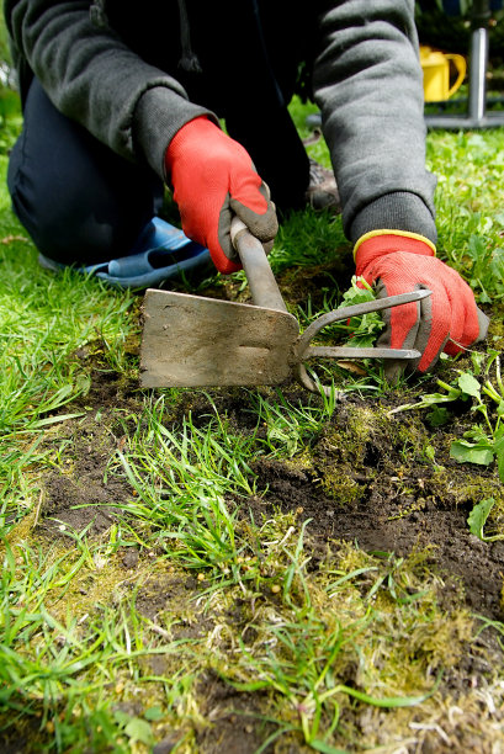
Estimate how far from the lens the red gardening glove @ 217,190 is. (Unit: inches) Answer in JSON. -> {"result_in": 29.8}
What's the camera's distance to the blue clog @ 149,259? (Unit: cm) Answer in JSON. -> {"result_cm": 96.8}
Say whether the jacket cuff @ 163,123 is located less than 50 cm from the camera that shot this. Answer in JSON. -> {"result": false}
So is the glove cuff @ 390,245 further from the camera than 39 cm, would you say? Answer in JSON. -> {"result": true}
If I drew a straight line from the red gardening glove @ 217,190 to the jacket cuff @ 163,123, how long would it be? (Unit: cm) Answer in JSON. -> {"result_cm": 10.8}
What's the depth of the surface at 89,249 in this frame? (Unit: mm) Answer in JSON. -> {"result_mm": 971}
